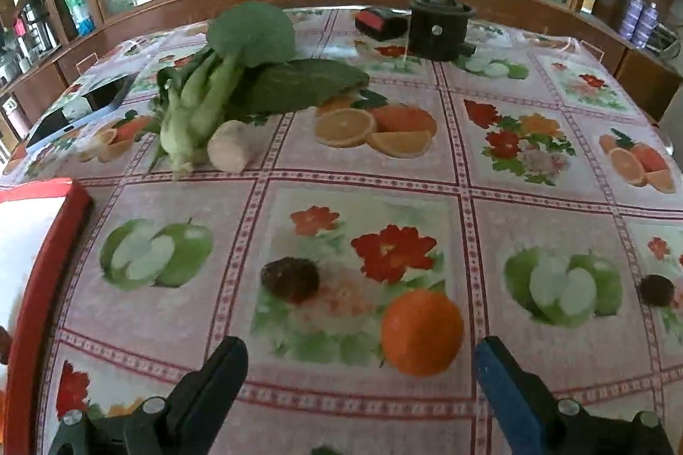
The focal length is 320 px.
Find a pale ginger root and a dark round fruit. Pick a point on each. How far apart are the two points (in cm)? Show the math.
Pale ginger root: at (233, 146), depth ≈ 17.2 cm
Dark round fruit: at (290, 279), depth ≈ 13.8 cm
Gap in the image plane ≈ 8.7 cm
Depth gap = 17.2 - 13.8 = 3.4 cm
Total distance = sqrt(gap in the image plane^2 + depth gap^2) = sqrt(8.7^2 + 3.4^2) = 9.3 cm
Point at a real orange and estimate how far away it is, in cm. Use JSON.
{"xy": [421, 332], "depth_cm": 11.4}
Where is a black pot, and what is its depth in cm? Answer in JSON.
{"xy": [441, 29], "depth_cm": 24.6}
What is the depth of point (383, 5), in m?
0.816
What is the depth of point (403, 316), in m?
0.117
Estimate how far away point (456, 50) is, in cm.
26.7
